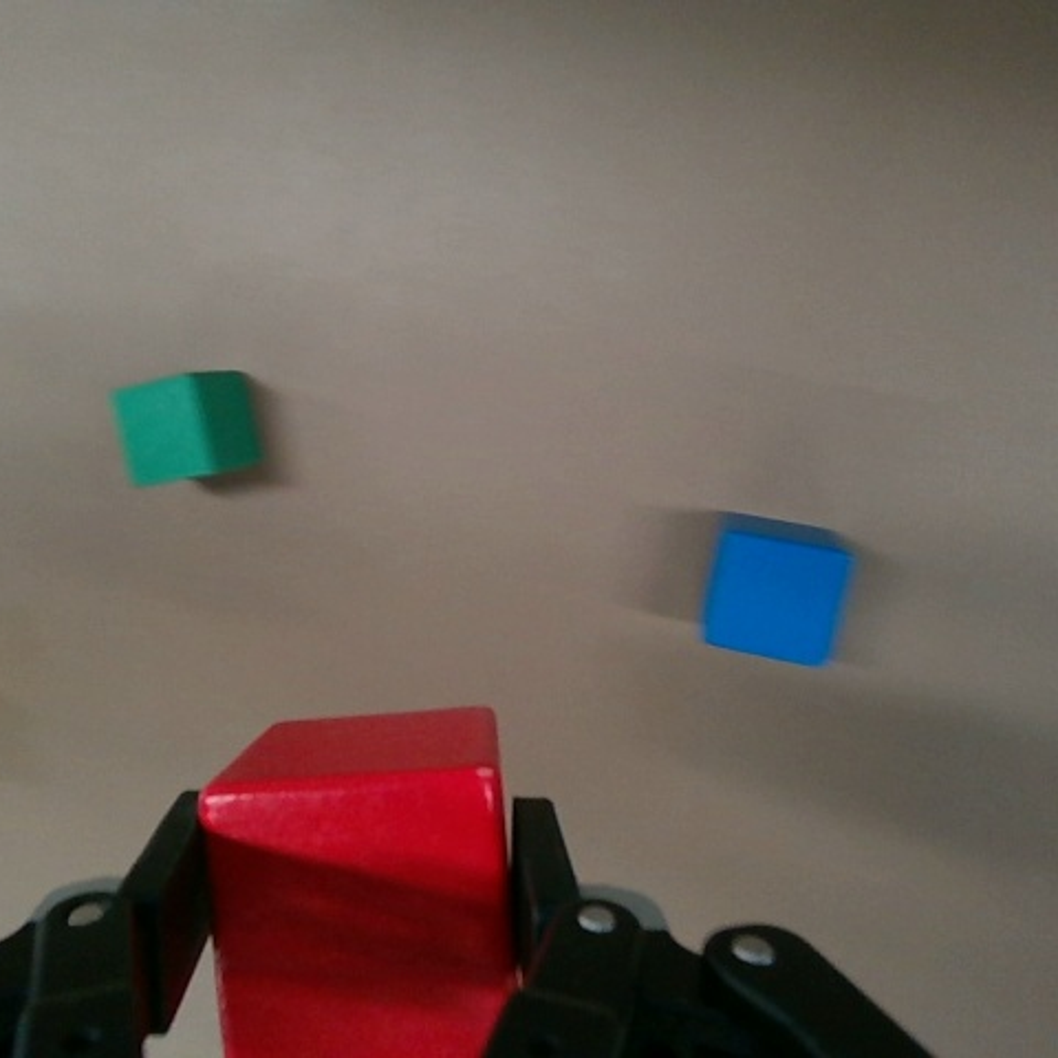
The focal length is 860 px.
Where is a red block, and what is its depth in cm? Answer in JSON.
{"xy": [358, 827], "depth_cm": 14.4}
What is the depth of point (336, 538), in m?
0.452
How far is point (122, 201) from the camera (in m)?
0.449
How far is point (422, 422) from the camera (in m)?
0.424
